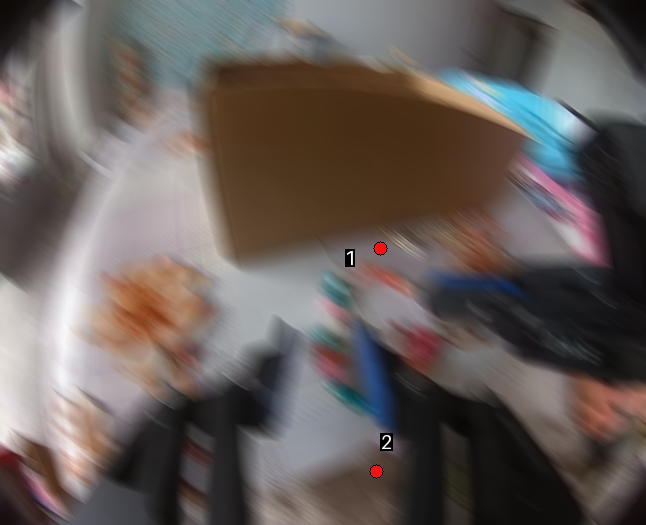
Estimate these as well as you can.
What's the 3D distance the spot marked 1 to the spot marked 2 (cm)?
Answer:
15.1 cm
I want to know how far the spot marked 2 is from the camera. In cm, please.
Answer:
9.5 cm
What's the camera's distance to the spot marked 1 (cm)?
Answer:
18.5 cm
